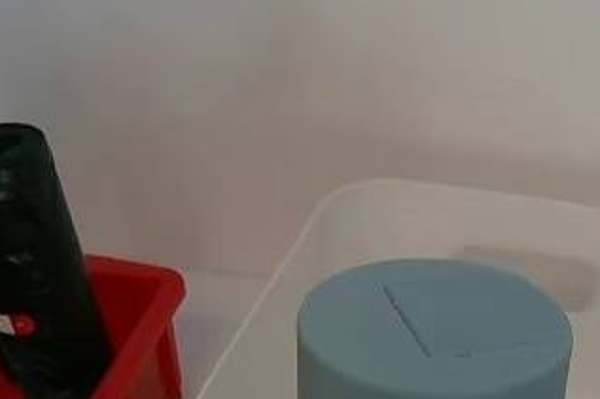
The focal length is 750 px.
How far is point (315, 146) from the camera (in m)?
0.426
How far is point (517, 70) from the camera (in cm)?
37.7
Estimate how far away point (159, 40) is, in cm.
40.4
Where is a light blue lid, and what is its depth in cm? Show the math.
Pixel: (434, 362)
Opposite edges: (298, 379), (564, 379)
Span in the image = 564 − 298 = 266 px
Real span ≈ 4.1 cm
Depth = focal length × real span ÷ span in the image = 750 × 4.1 ÷ 266 = 11.6 cm
